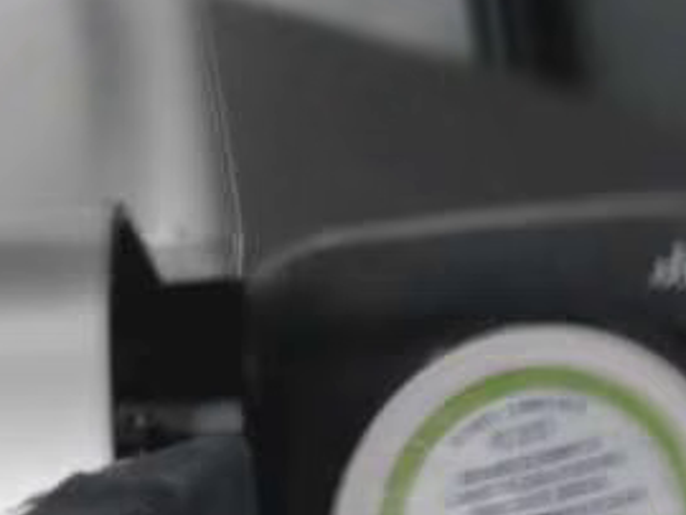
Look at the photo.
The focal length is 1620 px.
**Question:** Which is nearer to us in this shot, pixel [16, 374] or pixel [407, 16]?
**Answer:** Pixel [16, 374].

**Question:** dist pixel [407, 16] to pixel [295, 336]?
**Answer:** About 484 mm.

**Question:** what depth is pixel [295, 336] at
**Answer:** About 217 mm.

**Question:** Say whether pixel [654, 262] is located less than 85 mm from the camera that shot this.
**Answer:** No.

